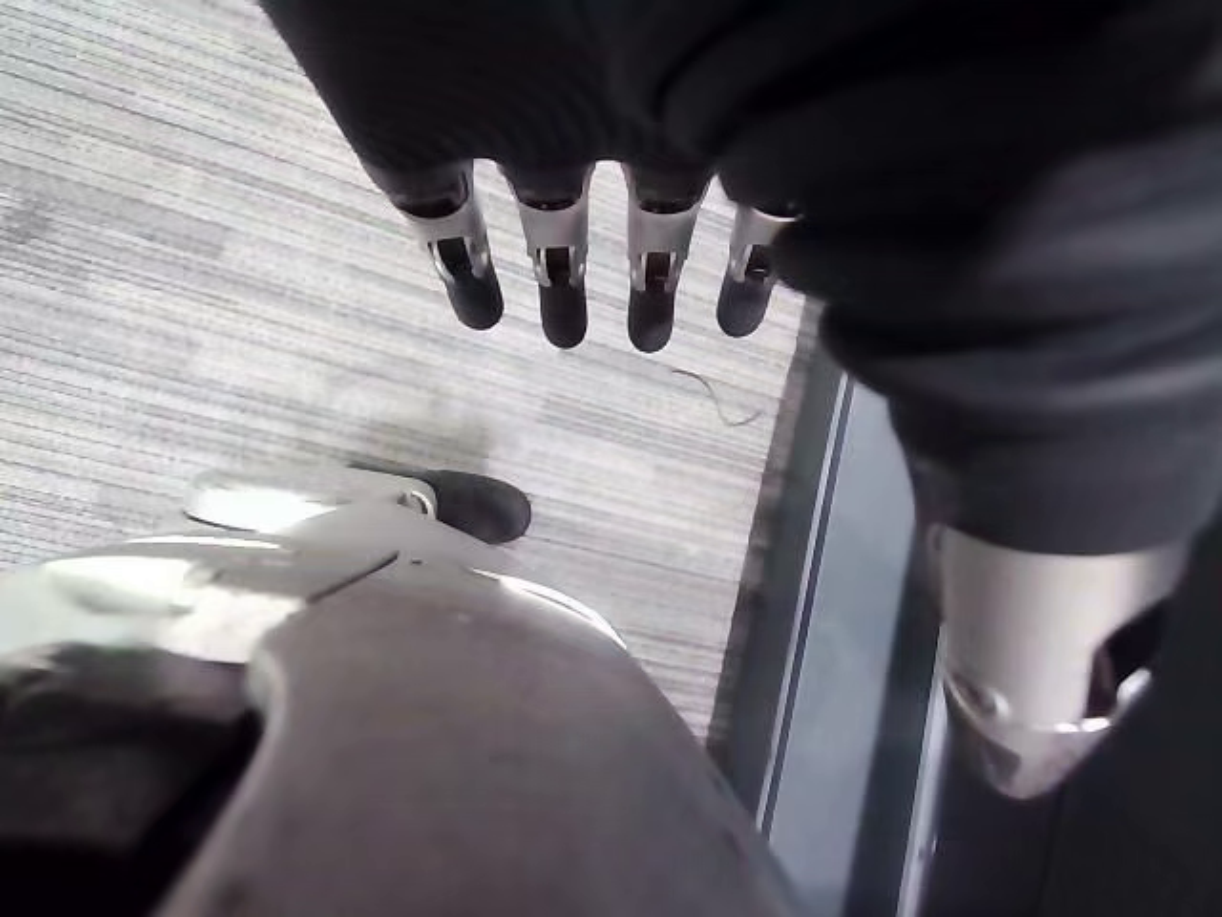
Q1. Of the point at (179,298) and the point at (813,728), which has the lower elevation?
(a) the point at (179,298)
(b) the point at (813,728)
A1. (a) the point at (179,298)

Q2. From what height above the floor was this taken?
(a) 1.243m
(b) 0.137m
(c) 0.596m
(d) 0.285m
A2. (c) 0.596m

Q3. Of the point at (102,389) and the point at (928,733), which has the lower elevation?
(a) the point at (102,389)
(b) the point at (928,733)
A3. (a) the point at (102,389)

